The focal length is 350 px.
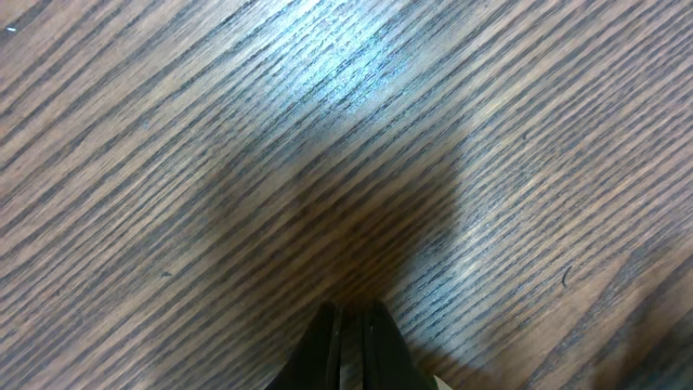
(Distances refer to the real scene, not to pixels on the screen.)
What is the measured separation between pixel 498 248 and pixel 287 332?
0.205ft

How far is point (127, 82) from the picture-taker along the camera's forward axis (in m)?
0.089

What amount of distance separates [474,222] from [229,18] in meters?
0.082

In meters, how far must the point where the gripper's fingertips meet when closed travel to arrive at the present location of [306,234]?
0.025

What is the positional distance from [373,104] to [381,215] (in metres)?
0.029

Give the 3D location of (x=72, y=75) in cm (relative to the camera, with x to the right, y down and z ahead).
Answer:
(-7.0, -3.1, 8.8)

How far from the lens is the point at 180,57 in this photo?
0.088 meters

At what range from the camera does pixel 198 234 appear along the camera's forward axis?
9.4 cm

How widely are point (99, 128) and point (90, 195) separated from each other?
1.8cm

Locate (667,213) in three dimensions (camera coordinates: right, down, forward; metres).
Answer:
(0.087, 0.005, 0.095)

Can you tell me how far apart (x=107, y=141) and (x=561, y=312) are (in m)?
0.131

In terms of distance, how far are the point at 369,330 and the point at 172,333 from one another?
5.5 cm

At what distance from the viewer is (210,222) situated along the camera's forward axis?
0.307 ft

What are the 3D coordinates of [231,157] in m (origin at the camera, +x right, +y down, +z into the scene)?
(-0.030, -0.010, 0.091)

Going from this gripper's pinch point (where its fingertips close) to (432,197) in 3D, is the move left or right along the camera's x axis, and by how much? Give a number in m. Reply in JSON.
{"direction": "right", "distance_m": 0.023}

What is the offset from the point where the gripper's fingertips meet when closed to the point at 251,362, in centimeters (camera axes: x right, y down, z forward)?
(-2.6, 1.3, 0.3)

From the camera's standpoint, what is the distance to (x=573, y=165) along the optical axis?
93mm

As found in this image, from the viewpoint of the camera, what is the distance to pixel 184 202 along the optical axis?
93mm

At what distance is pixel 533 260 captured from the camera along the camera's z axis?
0.314 ft

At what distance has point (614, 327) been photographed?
0.099 metres

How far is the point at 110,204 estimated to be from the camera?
0.304ft
